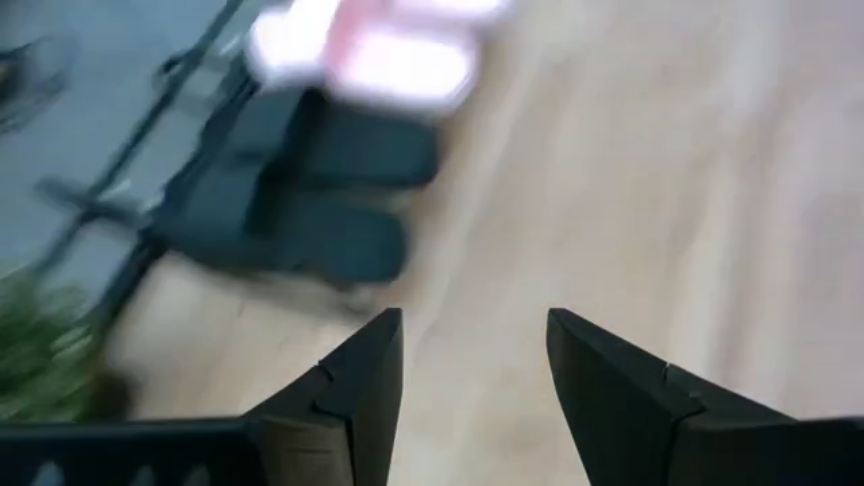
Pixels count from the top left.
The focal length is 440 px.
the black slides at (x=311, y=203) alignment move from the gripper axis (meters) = 0.117 left, then 0.037 down
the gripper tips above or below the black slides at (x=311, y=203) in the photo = below
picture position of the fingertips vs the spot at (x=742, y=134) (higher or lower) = lower
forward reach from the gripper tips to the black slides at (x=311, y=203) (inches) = 10.5
